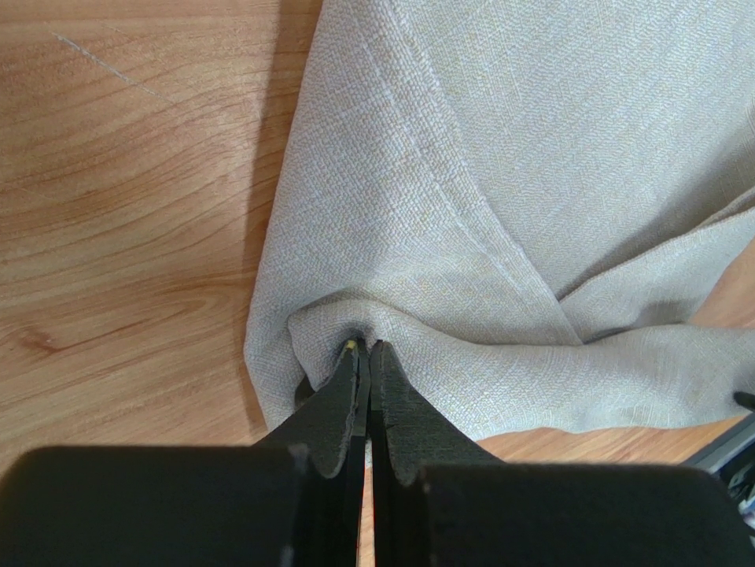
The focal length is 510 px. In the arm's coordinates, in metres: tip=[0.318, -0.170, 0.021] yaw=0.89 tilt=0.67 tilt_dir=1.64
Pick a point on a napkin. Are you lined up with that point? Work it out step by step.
Napkin: pixel (524, 177)
Where the gripper would land if lowered straight down: (346, 330)
Offset right in the picture ≈ 0.067 m
Offset up in the picture ≈ 0.041 m
Picture right, in the arm's axes = (cos(yaw), sin(yaw)) = (cos(0.89), sin(0.89)) = (0.629, 0.777)
Picture up, in the arm's axes = (-sin(yaw), cos(yaw)) = (-0.777, 0.629)
Move = offset right × picture right + offset up × picture up = 0.067 × (0.629, 0.777) + 0.041 × (-0.777, 0.629) = (0.010, 0.078) m
New position = tip + move = (0.318, -0.170) + (0.010, 0.078) = (0.328, -0.092) m
Distance to move = √(0.010² + 0.078²) = 0.079 m
Lined up (within 0.02 m)? 0.079 ≥ 0.02, so no
